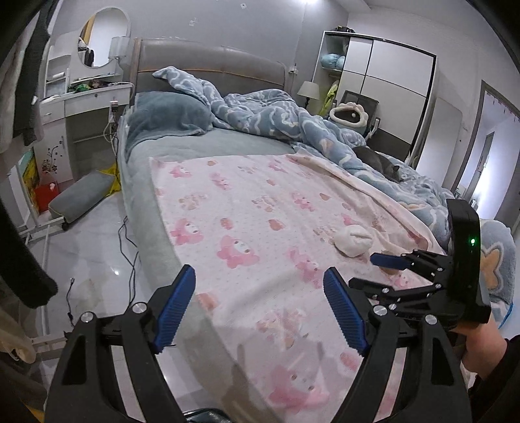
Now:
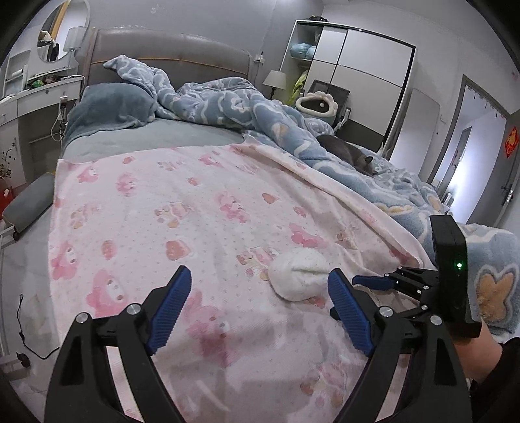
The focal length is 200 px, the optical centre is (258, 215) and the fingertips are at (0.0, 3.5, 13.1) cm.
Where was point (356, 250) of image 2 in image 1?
[385, 232]
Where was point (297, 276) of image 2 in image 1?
[353, 238]
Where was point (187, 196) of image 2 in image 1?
[271, 192]
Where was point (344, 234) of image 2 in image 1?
[377, 221]
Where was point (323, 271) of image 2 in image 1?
[368, 237]
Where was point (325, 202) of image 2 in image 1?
[364, 200]
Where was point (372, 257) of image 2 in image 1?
[396, 237]
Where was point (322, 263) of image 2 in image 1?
[367, 232]
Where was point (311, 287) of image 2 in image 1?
[360, 245]
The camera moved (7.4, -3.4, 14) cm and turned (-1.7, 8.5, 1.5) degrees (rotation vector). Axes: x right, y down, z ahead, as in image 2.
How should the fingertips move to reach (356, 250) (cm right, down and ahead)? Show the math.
Match in image 1: (385, 232)
Lens distortion: large, but it mostly cancels out here
Corrected for the turn = (385, 232) rotated by (1.7, -8.5, -1.5) degrees = (347, 222)
Shift in y = 222 - 250 = -28 px
Pixels from centre = 222 - 215 = 7 px
Depth = (focal length * move down - pixels from centre * move ahead) / shift = (200 * (-3.4) - 7 * 14) / (-28) = (-680 - 98) / (-28) = -778 / (-28) = 27.8 cm
Right of the camera ~ 15.1 cm
Down from the camera ~ 5.3 cm
Offset = (right, down, depth) - fingertips = (15.1, 5.3, 27.8) - (0.0, 3.5, 13.1) = (15.1, 1.8, 14.7) cm
Between the fingers? no
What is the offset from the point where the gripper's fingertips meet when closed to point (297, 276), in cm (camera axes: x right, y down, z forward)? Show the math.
Match in image 1: (353, 238)
Lens distortion: small
Corrected for the turn = (353, 238) rotated by (1.7, -8.5, -1.5) degrees = (319, 229)
Shift in y = 229 - 276 = -47 px
Pixels from centre = 229 - 215 = 14 px
Depth = (focal length * move down - pixels from centre * move ahead) / shift = (200 * (-3.4) - 14 * 14) / (-47) = (-680 - 196) / (-47) = -876 / (-47) = 18.6 cm
Right of the camera ~ 3.8 cm
Down from the camera ~ 5.9 cm
Offset = (right, down, depth) - fingertips = (3.8, 5.9, 18.6) - (0.0, 3.5, 13.1) = (3.8, 2.4, 5.5) cm
Between the fingers? no
